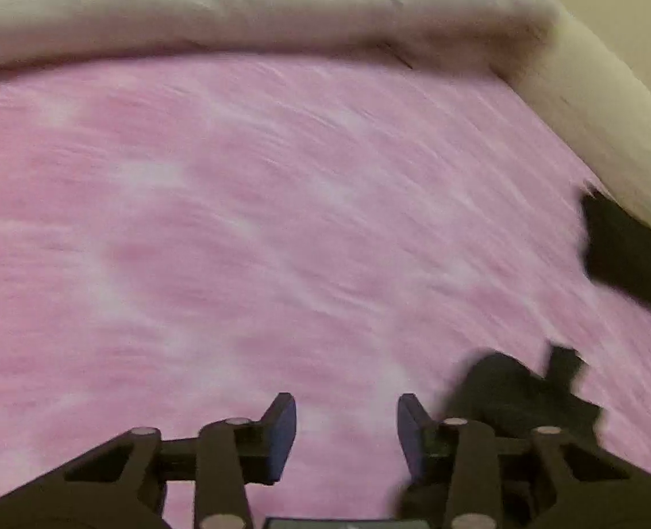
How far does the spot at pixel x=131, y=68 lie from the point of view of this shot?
41.2cm
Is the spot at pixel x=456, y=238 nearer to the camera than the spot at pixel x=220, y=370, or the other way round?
the spot at pixel x=220, y=370
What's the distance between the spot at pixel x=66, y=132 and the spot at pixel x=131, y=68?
12.5cm
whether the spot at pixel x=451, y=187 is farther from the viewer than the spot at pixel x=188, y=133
yes
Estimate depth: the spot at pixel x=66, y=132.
33.2cm
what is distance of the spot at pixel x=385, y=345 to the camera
31.5cm
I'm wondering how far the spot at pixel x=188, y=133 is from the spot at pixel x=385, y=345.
25.9cm
